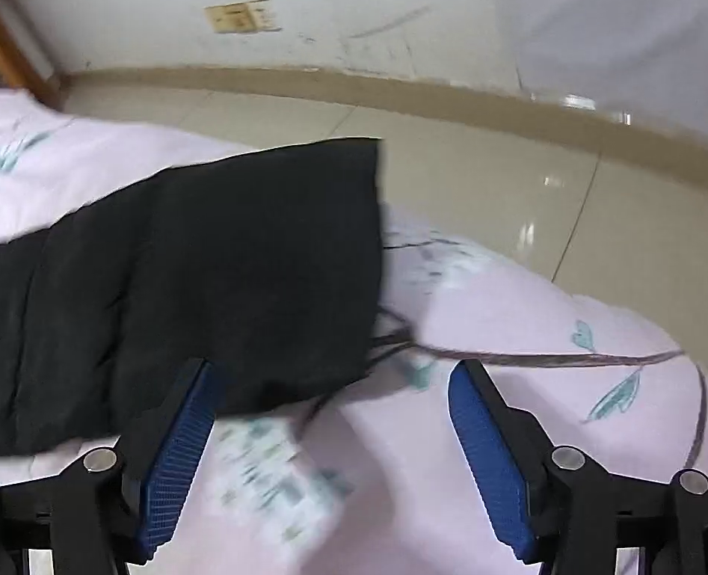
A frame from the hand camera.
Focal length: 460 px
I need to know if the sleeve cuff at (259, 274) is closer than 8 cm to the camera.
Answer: no
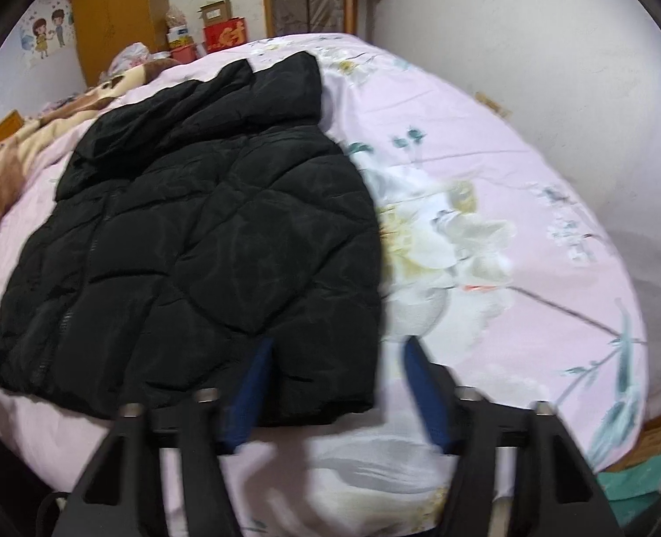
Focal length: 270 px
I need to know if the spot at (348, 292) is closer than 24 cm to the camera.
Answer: yes
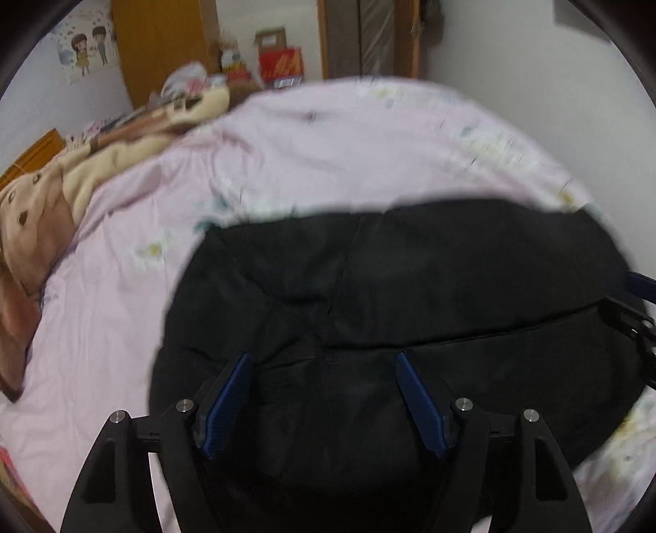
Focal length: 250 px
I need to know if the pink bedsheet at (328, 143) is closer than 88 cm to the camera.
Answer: yes
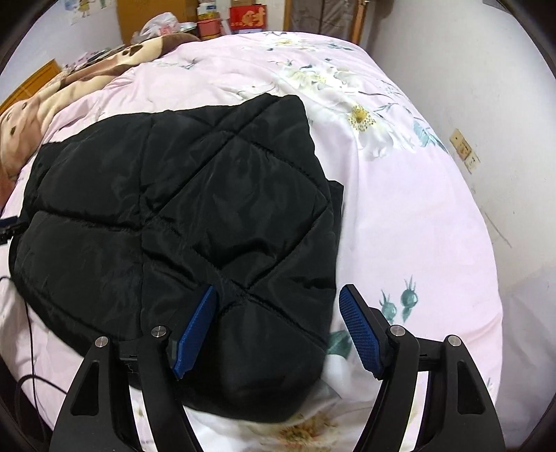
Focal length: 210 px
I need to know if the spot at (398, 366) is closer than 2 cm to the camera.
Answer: no
